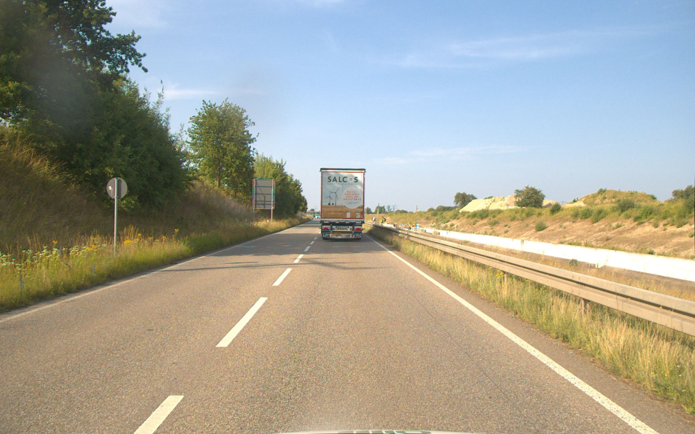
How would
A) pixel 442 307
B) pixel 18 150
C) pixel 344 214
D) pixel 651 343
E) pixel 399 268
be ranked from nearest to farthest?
1. pixel 651 343
2. pixel 442 307
3. pixel 399 268
4. pixel 18 150
5. pixel 344 214

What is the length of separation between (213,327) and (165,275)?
25.4 ft

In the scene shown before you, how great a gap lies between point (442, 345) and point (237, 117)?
64198 millimetres

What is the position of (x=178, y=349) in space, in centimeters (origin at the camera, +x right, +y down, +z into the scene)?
(-200, 149, 669)

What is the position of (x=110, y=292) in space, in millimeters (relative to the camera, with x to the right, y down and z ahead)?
(-4995, 1544, 12018)

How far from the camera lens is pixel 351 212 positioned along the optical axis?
33.0 m

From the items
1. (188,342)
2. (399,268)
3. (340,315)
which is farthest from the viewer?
(399,268)

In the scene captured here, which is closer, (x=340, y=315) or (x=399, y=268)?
(x=340, y=315)

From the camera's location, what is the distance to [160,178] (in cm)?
3145

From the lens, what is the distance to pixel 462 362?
6.22 metres

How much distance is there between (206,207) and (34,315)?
39.4 m

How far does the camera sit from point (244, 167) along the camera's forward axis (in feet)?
224

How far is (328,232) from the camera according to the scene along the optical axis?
33.1m

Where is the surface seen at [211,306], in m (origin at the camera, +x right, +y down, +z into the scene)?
(-2.41, 1.51, 9.95)

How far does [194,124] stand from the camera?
68858mm

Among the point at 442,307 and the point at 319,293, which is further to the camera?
the point at 319,293

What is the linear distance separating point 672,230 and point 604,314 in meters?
79.4

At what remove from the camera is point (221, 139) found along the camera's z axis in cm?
6845

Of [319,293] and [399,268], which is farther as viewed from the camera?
[399,268]

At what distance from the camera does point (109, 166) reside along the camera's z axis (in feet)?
86.5

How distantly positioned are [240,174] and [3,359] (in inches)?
2469

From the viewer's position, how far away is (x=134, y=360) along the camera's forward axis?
20.4 ft

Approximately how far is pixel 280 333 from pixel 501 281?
5.09 metres
